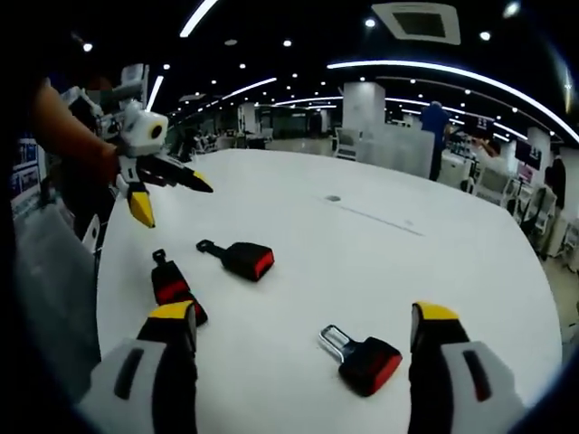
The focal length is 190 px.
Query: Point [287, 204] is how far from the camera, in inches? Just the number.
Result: 19.1
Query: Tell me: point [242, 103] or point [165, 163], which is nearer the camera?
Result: point [165, 163]
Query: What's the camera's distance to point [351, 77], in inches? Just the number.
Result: 162.3
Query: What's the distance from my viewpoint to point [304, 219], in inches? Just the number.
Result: 16.5
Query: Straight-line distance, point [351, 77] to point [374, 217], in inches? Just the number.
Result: 224.6
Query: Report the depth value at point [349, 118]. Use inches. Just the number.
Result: 186.9
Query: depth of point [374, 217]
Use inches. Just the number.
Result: 16.8
